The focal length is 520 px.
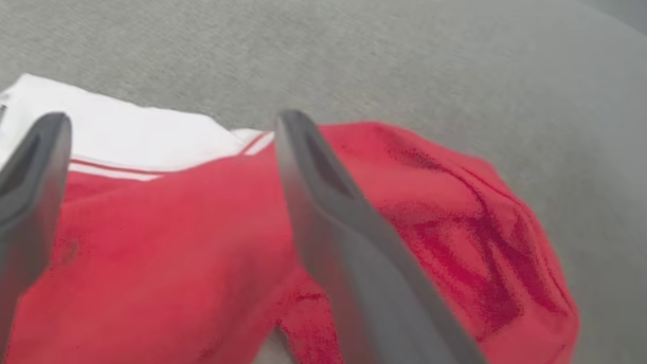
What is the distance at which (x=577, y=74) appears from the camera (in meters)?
0.415

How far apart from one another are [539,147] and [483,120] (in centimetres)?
3.5

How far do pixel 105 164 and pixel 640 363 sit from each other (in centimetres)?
25.6

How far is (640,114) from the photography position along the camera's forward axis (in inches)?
15.98

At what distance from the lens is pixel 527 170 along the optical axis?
0.329 meters

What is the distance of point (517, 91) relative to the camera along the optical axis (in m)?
0.377

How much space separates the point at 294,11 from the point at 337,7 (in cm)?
3.6

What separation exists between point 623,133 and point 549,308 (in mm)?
220

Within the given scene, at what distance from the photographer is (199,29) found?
325mm

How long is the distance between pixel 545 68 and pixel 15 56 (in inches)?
14.34

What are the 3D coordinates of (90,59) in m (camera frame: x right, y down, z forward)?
(-0.135, -0.070, 0.279)

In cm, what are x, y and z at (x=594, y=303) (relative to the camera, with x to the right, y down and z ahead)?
(12.4, 5.5, 28.8)

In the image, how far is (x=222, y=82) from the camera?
0.973 feet

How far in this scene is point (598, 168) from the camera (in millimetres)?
354

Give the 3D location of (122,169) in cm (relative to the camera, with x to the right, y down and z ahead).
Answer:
(-9.1, -0.4, 22.6)

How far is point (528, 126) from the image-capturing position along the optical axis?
356 mm

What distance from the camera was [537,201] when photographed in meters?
0.314
